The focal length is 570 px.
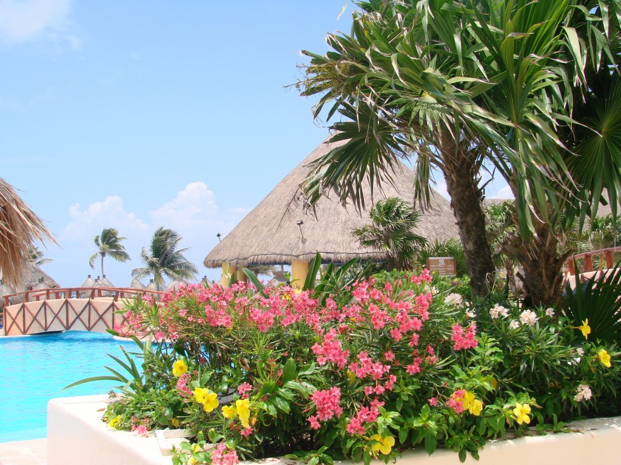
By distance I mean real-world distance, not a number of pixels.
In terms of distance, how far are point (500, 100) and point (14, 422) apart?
849 centimetres

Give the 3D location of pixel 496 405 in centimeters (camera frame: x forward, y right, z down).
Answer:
(303, 100, 93)

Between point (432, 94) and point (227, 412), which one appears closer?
point (227, 412)

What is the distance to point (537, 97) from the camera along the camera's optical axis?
3752 mm

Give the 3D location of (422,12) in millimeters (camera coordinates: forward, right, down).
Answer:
(3988, 793, -1555)

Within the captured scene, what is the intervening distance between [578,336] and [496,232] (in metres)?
11.9

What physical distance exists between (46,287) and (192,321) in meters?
31.0

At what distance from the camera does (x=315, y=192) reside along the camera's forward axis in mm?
5445

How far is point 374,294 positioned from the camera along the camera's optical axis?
2922mm

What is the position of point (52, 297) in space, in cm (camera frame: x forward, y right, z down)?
(2153, -983, 248)

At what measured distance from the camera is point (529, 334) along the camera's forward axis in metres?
3.45

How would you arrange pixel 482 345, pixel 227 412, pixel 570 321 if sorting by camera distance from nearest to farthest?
1. pixel 227 412
2. pixel 482 345
3. pixel 570 321

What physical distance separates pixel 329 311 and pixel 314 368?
0.51 metres

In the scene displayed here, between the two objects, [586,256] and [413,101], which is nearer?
[413,101]

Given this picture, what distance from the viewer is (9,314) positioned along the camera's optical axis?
17672 millimetres

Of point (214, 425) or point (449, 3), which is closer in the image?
point (214, 425)

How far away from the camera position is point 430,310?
3027 millimetres

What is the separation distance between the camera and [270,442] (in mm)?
2982

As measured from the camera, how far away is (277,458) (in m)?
2.87

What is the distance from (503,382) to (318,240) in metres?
13.9

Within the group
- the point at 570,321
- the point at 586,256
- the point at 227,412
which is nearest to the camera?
the point at 227,412

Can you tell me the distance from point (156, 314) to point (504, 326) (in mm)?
2054

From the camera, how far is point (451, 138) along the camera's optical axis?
184 inches
